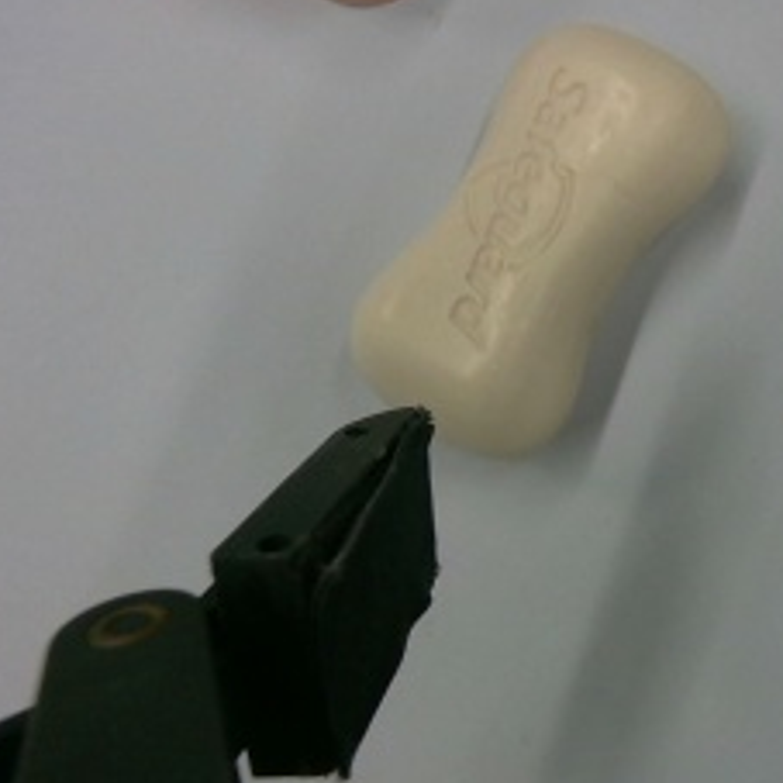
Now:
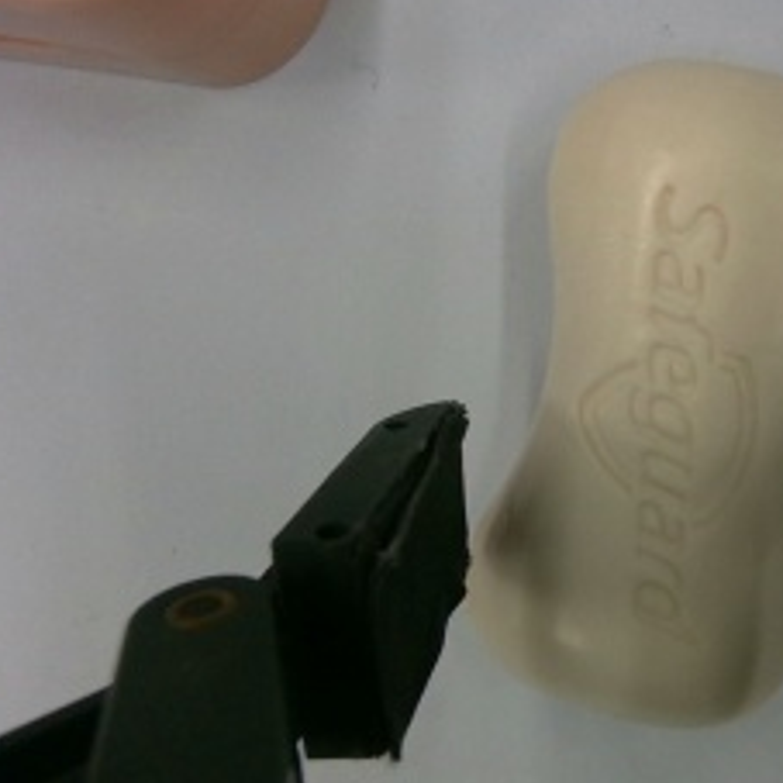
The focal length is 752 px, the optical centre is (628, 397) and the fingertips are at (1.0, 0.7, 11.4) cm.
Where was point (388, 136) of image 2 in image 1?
[432, 57]
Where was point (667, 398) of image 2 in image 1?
[519, 186]
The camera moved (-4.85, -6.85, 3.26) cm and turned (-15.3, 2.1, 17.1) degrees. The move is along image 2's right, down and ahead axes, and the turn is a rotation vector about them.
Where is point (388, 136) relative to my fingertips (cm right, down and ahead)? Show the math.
In image 1: (432, 57)
Lens distortion: small
With the camera's turn undone = (432, 57) rotated by (15.3, -2.1, -17.1) degrees = (225, -131)
Parallax in y = -131 − 136 = -267 px
Pixels from centre = -131 − 397 = -528 px
Depth = (focal length × move down − pixels from centre × move ahead) ÷ parallax = (752 × (-6.85) − (-528) × 3.26) ÷ (-267) = (-5151.2 − (-1721.28)) ÷ (-267) = -3429.92 ÷ (-267) = 12.8 cm
Right of the camera = (x − centre x) × depth ÷ focal length = (388 − 628) × 12.8 ÷ 752 = -4.1 cm
Down from the camera = (y − centre y) × depth ÷ focal length = (136 − 397) × 12.8 ÷ 752 = -4.4 cm
Offset = (right, down, depth) − fingertips = (-4.1, -4.4, 12.8) − (1.0, 0.7, 11.4) = (-5.1, -5.1, 1.4) cm
Between the fingers? no
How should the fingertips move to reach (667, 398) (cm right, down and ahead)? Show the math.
In image 1: (519, 186)
Lens distortion: small
With the camera's turn undone = (519, 186) rotated by (15.3, -2.1, -17.1) degrees = (380, 0)
Parallax in y = 0 − 398 = -398 px
Pixels from centre = 0 − 397 = -397 px
Depth = (focal length × move down − pixels from centre × move ahead) ÷ parallax = (752 × (-6.85) − (-397) × 3.26) ÷ (-398) = (-5151.2 − (-1294.22)) ÷ (-398) = -3856.98 ÷ (-398) = 9.7 cm
Right of the camera = (x − centre x) × depth ÷ focal length = (667 − 628) × 9.7 ÷ 752 = 0.5 cm
Down from the camera = (y − centre y) × depth ÷ focal length = (398 − 397) × 9.7 ÷ 752 = 0.0 cm
Offset = (right, down, depth) − fingertips = (0.5, 0.0, 9.7) − (1.0, 0.7, 11.4) = (-0.5, -0.7, -1.7) cm
Between the fingers? maybe
